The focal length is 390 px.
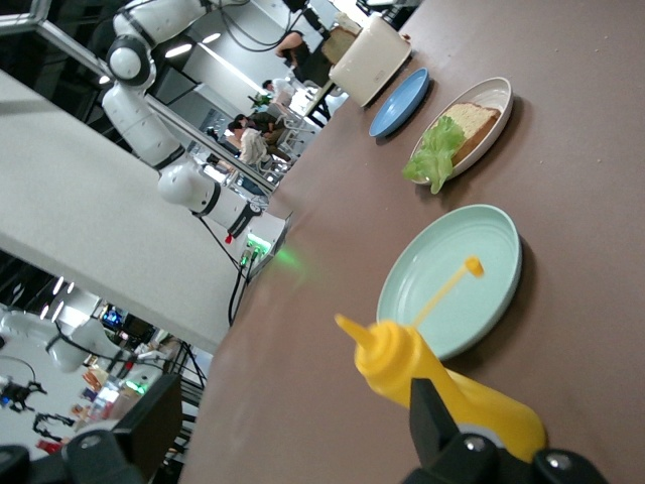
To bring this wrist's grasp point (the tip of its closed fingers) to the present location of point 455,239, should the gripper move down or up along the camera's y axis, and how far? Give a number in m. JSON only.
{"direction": "up", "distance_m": 0.065}

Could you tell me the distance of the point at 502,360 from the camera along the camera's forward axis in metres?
0.338

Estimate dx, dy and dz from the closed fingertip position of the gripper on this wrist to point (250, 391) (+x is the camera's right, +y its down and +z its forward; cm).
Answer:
(-13.4, 22.8, 59.1)

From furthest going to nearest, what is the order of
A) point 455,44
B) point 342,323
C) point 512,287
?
point 455,44 > point 512,287 > point 342,323

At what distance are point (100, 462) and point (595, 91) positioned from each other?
1.771 ft

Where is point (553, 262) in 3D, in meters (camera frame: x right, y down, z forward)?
(0.208, 0.017, 0.352)

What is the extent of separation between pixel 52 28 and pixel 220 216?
3.800 ft

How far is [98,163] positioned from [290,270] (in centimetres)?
95.4

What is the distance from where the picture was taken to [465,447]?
102 millimetres

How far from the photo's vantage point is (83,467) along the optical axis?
9.5 centimetres

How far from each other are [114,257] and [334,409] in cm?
98.4

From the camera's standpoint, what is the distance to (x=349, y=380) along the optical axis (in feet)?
1.674

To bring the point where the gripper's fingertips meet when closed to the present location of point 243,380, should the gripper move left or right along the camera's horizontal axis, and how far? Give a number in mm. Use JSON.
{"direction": "left", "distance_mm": 160}

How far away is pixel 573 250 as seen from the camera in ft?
1.120

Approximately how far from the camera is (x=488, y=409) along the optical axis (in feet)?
0.848

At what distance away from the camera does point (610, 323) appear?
28.2 centimetres

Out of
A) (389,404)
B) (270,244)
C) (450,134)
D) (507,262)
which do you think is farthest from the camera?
(270,244)

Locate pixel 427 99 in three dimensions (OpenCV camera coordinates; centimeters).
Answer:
(22.6, -31.8, 85.5)

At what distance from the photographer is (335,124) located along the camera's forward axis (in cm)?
157.2

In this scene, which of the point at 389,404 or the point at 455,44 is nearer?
the point at 389,404

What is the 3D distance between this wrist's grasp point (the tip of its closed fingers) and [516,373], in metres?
0.236

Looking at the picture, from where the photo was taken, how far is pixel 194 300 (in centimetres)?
130.3

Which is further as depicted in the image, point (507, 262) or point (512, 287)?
point (507, 262)

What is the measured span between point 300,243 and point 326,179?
261mm

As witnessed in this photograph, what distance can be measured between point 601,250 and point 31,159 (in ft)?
4.915

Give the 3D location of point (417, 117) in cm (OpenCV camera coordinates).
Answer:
(20.2, -27.5, 84.7)
